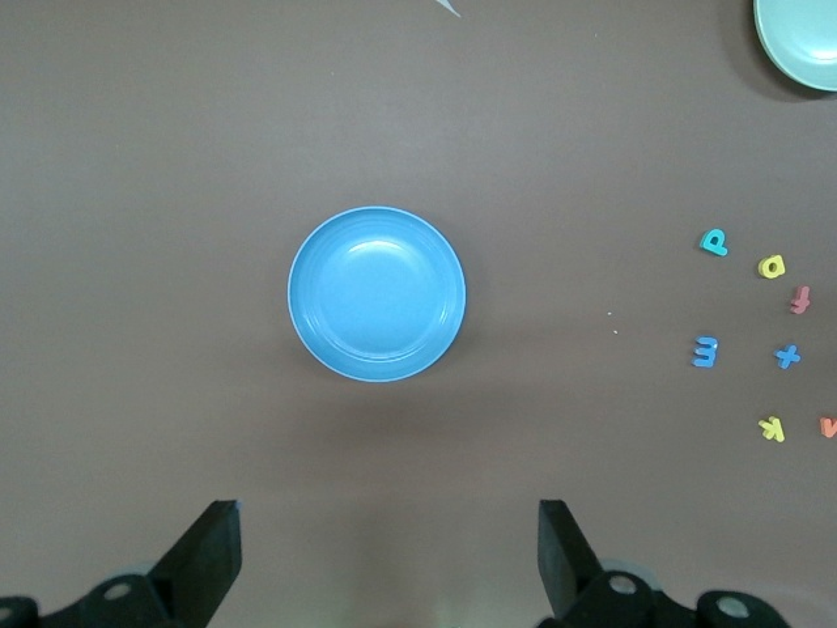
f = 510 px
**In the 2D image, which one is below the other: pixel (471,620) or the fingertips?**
pixel (471,620)

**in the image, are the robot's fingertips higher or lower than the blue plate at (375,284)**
lower

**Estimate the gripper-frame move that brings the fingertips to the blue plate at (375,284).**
left by 0.044 m, up by 0.066 m and forward by 0.423 m

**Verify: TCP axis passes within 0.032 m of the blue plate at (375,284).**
nope

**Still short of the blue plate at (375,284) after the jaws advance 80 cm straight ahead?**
nope

